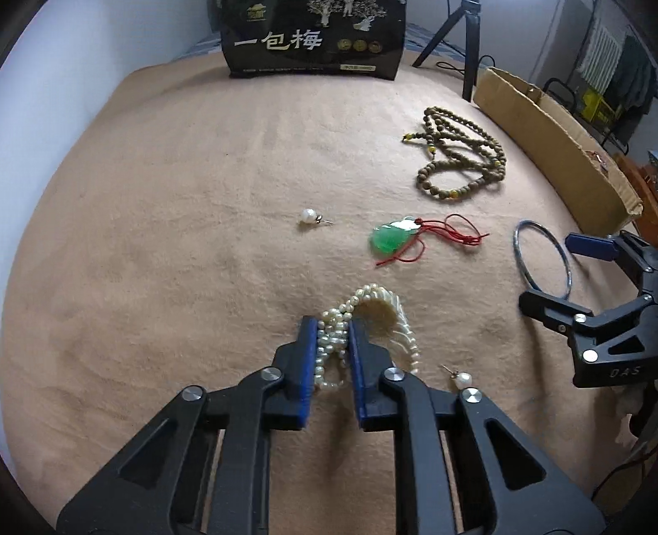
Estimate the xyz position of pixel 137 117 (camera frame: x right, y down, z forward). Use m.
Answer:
(-0.247, -0.191, 0.217)

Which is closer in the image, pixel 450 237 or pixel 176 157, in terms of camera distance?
pixel 450 237

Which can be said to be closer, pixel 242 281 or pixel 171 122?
pixel 242 281

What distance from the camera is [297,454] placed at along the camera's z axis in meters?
0.093

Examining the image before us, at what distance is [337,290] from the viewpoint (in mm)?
130

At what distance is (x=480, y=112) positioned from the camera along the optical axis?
257 millimetres

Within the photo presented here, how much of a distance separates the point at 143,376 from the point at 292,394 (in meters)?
0.092

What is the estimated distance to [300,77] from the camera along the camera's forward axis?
0.257 meters

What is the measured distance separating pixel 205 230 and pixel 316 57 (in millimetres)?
273

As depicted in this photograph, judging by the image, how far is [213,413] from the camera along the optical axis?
64 mm

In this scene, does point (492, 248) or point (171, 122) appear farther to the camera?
point (171, 122)

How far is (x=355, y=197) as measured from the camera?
15.9 cm

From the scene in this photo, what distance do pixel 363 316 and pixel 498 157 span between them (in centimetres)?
21.0

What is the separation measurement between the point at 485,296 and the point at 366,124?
172 millimetres

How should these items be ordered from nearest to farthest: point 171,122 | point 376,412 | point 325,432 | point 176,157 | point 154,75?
point 376,412, point 325,432, point 176,157, point 171,122, point 154,75

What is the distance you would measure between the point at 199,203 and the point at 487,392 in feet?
0.685

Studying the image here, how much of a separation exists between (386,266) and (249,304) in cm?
7.5

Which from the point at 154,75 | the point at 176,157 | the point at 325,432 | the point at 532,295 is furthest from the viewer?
the point at 154,75

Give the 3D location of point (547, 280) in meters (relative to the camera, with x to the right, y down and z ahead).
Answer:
(0.160, 0.011, 0.138)

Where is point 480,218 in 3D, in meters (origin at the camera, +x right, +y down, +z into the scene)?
(0.108, -0.034, 0.158)

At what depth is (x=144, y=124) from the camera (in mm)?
206

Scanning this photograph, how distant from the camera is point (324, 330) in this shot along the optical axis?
0.120 meters

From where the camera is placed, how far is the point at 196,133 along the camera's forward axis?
191mm
